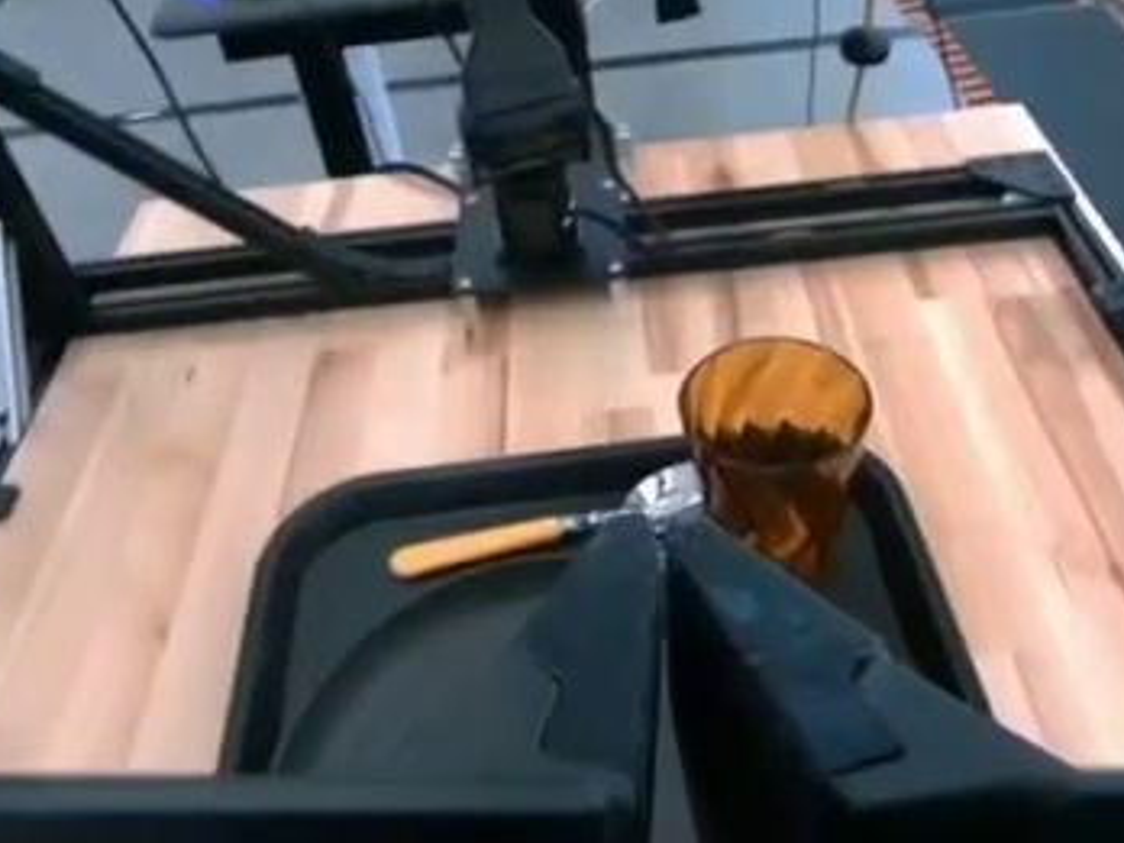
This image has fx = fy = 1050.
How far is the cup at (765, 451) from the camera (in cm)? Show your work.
Physical size ≈ 8.0 cm
Opposite edges: (687, 433), (850, 472)
Apparent size = √((850 − 687)² + (472 − 433)²) = 168 px
Distance from the camera = focal length × physical size ÷ apparent size = 1050 × 8.0 ÷ 168 = 50.0 cm
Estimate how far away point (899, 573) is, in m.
0.539
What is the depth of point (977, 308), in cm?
70.0
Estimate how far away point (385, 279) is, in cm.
76.3
